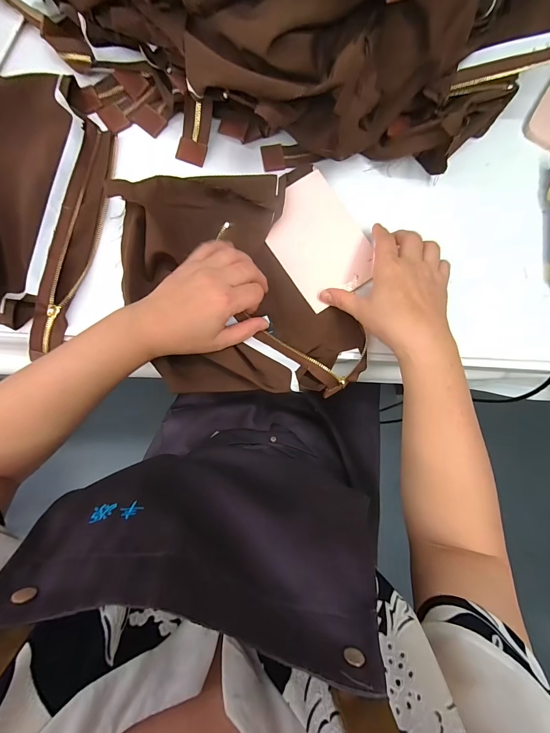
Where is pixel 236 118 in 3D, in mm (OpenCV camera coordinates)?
(-47, -306, 390)

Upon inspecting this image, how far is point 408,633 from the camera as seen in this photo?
209 millimetres

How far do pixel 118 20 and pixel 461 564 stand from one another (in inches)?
23.53

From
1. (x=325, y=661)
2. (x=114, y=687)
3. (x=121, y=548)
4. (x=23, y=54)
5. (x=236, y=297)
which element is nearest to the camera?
(x=114, y=687)

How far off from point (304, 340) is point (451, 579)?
26.1 centimetres

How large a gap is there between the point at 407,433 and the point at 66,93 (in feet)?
1.756

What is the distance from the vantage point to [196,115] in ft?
1.242

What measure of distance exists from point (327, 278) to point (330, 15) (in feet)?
0.759

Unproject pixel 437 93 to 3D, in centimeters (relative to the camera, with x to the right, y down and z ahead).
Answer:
(18.0, -30.3, 35.1)

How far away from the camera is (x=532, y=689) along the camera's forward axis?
0.642ft

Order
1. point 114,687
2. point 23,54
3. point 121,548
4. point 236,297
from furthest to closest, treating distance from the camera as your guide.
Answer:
point 23,54 → point 236,297 → point 121,548 → point 114,687

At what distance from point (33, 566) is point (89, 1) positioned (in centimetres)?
49.4

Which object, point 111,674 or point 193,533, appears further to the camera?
point 193,533

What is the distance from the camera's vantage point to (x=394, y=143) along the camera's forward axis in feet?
1.236

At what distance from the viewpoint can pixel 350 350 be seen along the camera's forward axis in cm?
37.6

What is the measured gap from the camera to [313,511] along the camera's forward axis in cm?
28.4

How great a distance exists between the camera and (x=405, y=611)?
22.2 centimetres

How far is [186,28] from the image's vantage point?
290 mm

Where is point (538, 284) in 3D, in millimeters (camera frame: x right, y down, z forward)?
(332, -103, 398)

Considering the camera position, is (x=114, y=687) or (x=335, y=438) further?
(x=335, y=438)

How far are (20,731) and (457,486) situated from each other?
32.0 cm

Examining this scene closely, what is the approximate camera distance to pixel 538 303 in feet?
1.311

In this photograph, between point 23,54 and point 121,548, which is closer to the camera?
point 121,548
